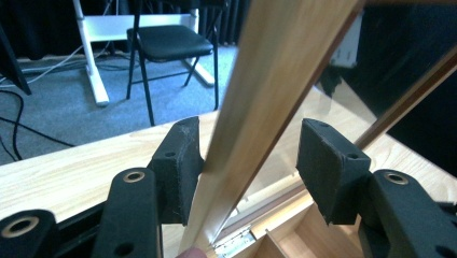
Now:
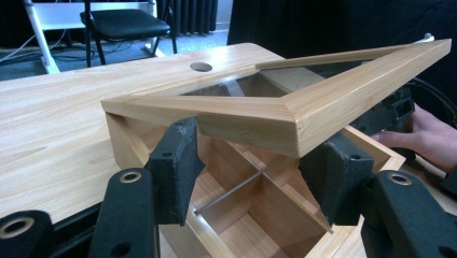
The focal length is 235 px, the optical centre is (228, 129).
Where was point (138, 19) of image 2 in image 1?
[182, 39]
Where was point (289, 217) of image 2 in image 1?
out of view
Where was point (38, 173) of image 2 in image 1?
out of view
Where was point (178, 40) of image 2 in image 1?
[218, 51]
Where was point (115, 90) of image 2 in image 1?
hidden
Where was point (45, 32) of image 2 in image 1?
[92, 43]
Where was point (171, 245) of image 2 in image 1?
out of view
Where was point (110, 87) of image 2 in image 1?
hidden
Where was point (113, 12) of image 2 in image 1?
[158, 28]
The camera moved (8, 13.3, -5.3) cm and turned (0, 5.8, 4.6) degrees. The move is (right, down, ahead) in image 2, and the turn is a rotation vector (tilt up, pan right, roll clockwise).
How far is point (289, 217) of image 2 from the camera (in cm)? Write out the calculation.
In image 1: out of view, so can't triangulate
Depth by eye ≈ 19.7 cm
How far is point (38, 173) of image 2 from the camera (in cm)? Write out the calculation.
In image 1: out of view, so can't triangulate
Depth by eye ≈ 25.5 cm
